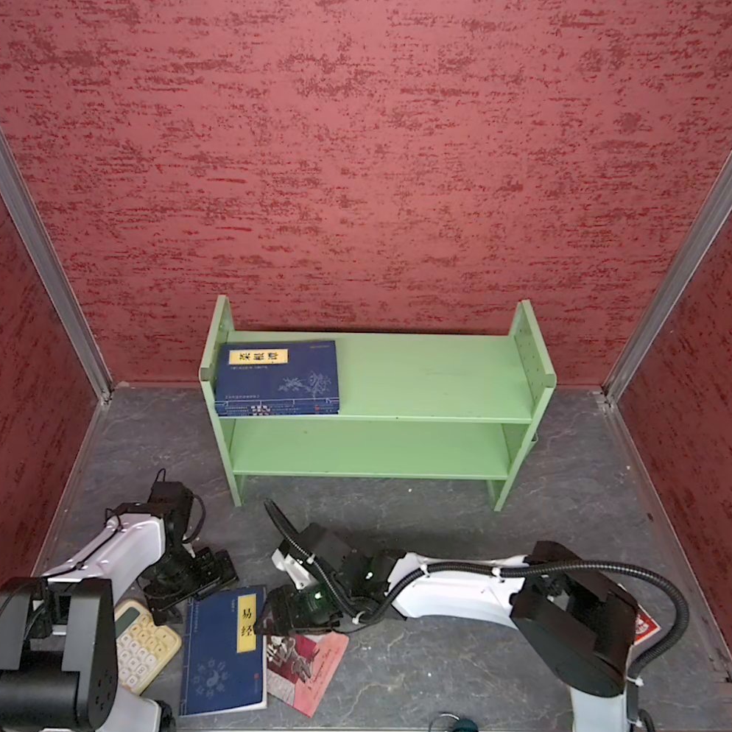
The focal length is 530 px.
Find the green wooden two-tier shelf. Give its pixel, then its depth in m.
(467, 403), 0.813 m
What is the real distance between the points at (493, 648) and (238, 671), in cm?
40.8
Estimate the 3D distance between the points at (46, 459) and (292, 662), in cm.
61.7
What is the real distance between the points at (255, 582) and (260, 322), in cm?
53.5
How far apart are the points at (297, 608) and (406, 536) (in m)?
0.310
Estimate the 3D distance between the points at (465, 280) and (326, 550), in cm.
63.2
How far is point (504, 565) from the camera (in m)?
0.536
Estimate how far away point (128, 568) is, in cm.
56.6
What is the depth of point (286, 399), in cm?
79.4
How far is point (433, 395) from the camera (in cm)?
84.2
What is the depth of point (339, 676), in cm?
83.6
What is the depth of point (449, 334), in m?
1.135
